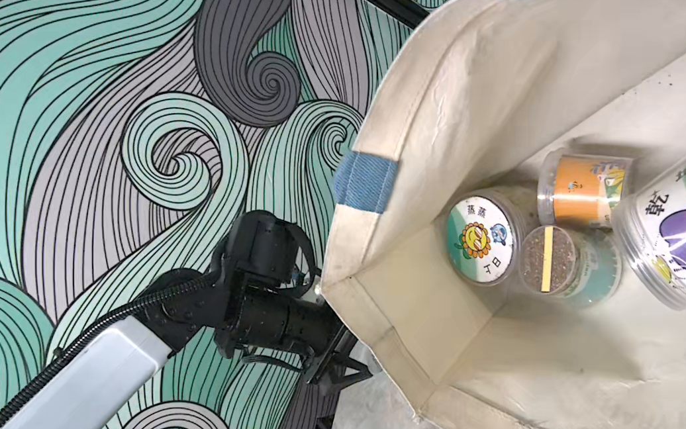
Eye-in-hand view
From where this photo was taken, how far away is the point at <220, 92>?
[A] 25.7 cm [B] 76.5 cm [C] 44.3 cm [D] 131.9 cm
[B] 76.5 cm
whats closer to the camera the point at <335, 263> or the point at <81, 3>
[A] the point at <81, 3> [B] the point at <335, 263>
[B] the point at <335, 263>
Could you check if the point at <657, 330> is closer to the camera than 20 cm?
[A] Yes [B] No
[B] No
